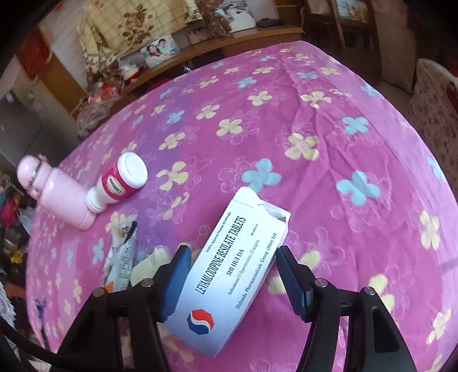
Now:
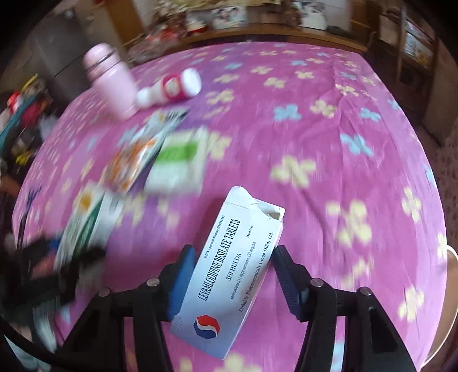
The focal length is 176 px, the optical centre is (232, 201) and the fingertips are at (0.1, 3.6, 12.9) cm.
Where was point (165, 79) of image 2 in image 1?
[104, 178]
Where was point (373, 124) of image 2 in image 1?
[364, 138]
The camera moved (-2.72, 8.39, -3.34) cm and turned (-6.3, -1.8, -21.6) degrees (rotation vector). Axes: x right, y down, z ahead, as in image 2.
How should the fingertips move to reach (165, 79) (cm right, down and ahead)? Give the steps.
In image 1: (104, 178)
Lens distortion: too large to triangulate
Depth ≈ 21.1 cm
Right of the camera ≈ -10.3 cm
Down from the camera ≈ -19.0 cm
Offset = (right, down, depth) - fingertips = (-10.3, -19.0, 21.1) - (0.1, 3.6, 12.9) = (-10.4, -22.6, 8.2) cm
Between the fingers? no
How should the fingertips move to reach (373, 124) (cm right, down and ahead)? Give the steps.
In image 1: (364, 138)
Lens distortion: too large to triangulate
Depth ≈ 17.0 cm
Right of the camera ≈ 19.9 cm
Down from the camera ≈ -10.9 cm
Offset = (right, down, depth) - fingertips = (19.9, -10.9, 17.0) - (0.1, 3.6, 12.9) = (19.8, -14.5, 4.1) cm
Between the fingers? no
